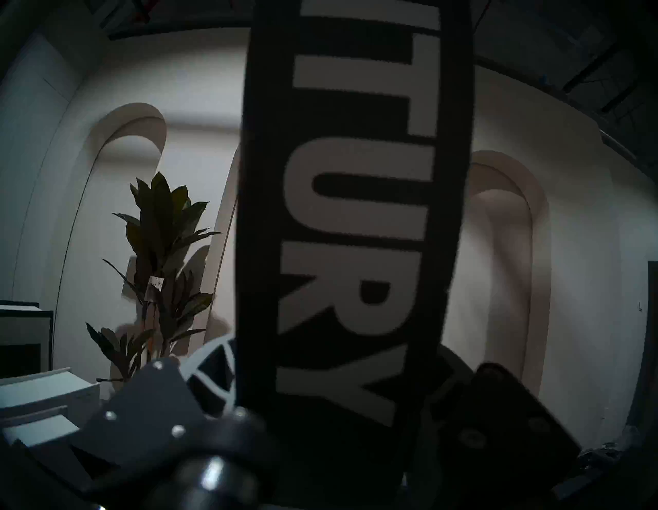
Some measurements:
**the camera and pixel <98, 289> more than 300 cm apart?
1: Yes
2: No**
2

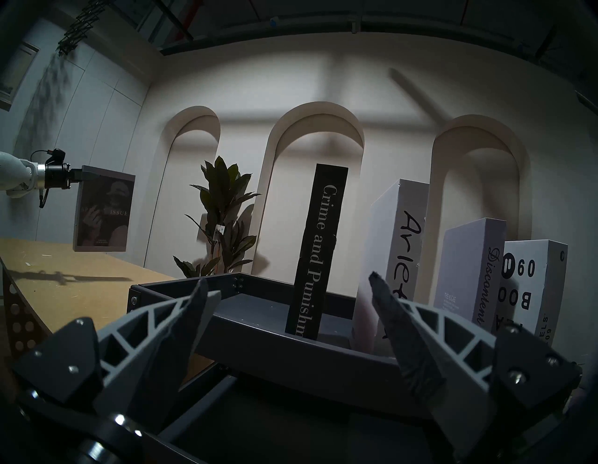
**the camera and pixel <116, 232> more than 160 cm apart?
1: No
2: Yes**
1

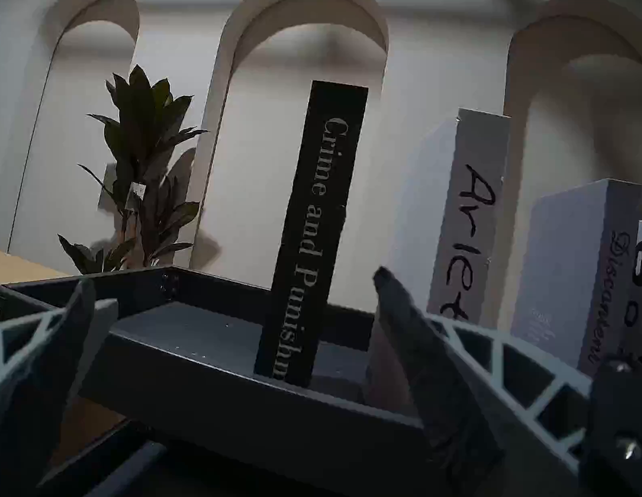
**the camera and pixel <384, 390> more than 20 cm apart?
1: No
2: Yes**
2

